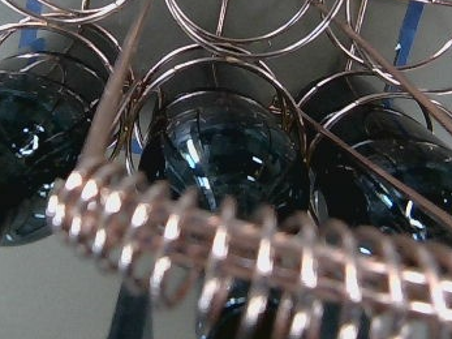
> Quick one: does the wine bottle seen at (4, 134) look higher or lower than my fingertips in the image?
The wine bottle seen at (4, 134) is higher in the image.
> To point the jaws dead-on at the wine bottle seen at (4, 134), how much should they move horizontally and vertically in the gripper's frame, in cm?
To line the gripper up with the wine bottle seen at (4, 134) in its own frame, it should move 8cm to the left and 4cm up.
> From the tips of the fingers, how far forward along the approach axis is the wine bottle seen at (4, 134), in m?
0.06m in the pointing direction.
